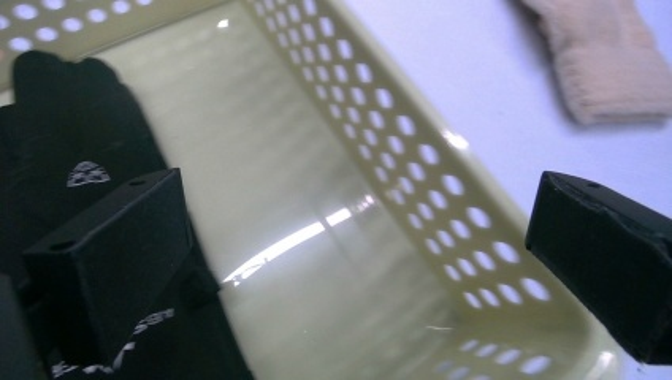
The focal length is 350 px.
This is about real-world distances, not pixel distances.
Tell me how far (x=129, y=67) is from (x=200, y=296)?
0.516ft

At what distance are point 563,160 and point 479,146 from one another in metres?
0.054

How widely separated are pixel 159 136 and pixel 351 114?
0.113m

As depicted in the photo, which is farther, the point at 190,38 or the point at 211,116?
the point at 190,38

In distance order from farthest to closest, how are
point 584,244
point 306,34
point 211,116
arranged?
1. point 211,116
2. point 306,34
3. point 584,244

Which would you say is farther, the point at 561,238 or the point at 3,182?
the point at 3,182

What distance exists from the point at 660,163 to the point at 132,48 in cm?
34.9

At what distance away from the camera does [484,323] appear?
0.158 metres

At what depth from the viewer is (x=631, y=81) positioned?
0.211 meters

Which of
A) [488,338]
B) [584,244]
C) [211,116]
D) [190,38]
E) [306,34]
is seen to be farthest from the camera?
[190,38]

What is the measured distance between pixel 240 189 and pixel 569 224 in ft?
0.521

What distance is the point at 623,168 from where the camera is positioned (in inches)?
8.50

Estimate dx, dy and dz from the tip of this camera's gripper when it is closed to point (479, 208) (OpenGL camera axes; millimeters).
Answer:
(44, -5, -18)

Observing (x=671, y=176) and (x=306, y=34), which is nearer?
(x=306, y=34)

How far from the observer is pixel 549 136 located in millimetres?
221

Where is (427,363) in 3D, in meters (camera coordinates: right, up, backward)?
(0.044, -0.083, -0.164)

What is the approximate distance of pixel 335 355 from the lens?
6.50 inches

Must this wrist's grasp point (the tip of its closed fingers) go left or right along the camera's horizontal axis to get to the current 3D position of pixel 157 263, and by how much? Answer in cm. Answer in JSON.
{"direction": "left", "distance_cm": 4.7}

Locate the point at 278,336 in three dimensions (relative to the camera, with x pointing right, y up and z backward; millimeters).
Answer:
(-28, -71, -166)

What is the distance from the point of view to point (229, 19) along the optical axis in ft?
0.778

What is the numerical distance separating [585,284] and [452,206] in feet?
0.250

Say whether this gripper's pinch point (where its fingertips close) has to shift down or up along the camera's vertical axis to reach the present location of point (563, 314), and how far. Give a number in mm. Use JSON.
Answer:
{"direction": "down", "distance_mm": 37}

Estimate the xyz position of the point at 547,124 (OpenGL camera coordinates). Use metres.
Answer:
(0.139, 0.043, -0.224)

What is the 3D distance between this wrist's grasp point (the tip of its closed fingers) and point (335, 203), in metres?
0.083

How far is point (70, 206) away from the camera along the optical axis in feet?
0.503

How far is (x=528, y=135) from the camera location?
8.67 inches

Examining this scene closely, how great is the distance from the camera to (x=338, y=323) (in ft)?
0.559
